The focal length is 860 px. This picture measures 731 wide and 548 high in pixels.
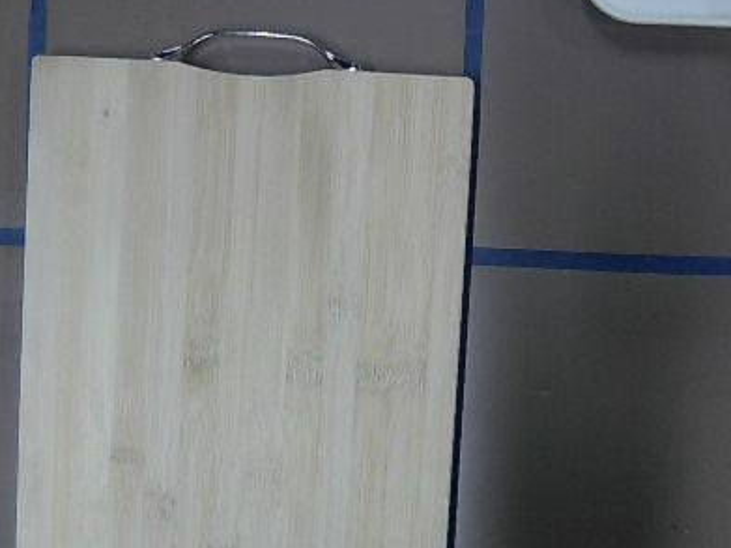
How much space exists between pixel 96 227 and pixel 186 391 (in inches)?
3.92

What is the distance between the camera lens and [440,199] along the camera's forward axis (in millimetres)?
455

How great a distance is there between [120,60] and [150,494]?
0.759ft

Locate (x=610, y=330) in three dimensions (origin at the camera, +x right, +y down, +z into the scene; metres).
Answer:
(0.133, 0.030, 0.460)

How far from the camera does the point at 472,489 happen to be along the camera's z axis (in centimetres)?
47.1

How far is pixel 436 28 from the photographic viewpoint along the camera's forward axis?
1.528 ft

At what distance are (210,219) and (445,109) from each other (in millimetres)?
137

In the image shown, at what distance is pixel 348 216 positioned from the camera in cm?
45.9

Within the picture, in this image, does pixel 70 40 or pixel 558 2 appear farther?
pixel 70 40

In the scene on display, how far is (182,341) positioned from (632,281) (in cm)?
24.4

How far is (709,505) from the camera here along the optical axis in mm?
457

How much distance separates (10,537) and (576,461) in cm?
32.2

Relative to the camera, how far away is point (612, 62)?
45.5 centimetres

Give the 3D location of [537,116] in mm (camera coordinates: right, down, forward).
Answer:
(92, -84, 461)

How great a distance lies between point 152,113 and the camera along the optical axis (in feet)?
1.535

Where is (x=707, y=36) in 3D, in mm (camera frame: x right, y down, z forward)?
(181, -126, 448)

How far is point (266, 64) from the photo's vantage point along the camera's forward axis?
473 millimetres

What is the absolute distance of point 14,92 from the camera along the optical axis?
493 mm

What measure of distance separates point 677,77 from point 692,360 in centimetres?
15.1
